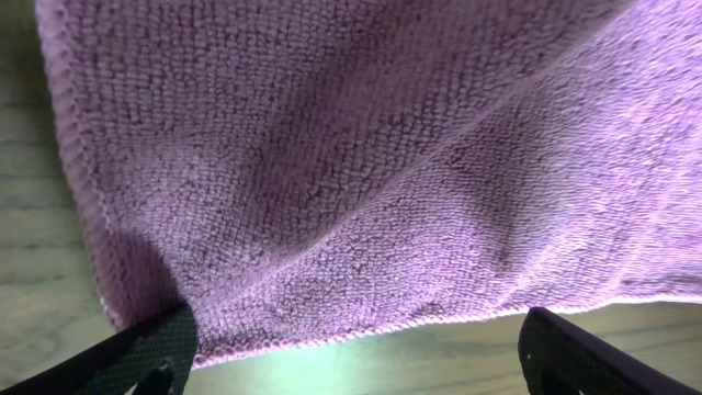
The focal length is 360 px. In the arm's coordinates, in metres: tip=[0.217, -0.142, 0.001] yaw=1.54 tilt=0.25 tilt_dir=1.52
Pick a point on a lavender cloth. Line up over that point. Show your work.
Lavender cloth: at (362, 168)
Where the gripper would land: (342, 298)
Offset right in the image ≈ 0.004 m
Offset up in the image ≈ 0.041 m
Image right, in the arm's axes = (cos(yaw), sin(yaw)) = (cos(1.54), sin(1.54)) = (0.031, 1.000)
Image up, in the arm's axes = (-sin(yaw), cos(yaw)) = (-1.000, 0.031)
Move = offset right × image right + offset up × image up = 0.004 × (0.031, 1.000) + 0.041 × (-1.000, 0.031) = (-0.041, 0.005) m
Target = tip + move = (0.217, -0.142) + (-0.041, 0.005) = (0.176, -0.137) m
Distance to move = √((-0.041)² + 0.005²) = 0.041 m
Lined up before moving (within 0.02 m)? 0.041 ≥ 0.02, so no
